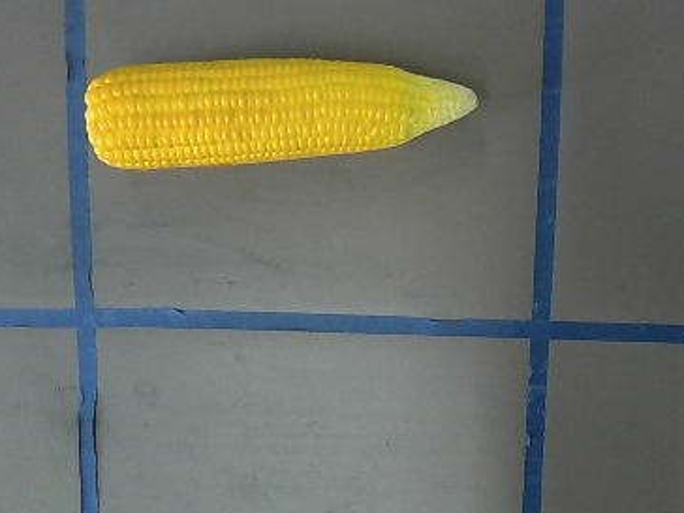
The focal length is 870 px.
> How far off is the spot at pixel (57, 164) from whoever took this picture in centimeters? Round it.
48
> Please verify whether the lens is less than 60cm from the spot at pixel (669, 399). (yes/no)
Yes
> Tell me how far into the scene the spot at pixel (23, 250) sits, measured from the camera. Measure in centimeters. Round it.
48
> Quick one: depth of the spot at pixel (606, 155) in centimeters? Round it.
44
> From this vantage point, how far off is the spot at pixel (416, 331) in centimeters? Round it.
46
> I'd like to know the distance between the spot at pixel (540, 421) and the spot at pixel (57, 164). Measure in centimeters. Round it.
29
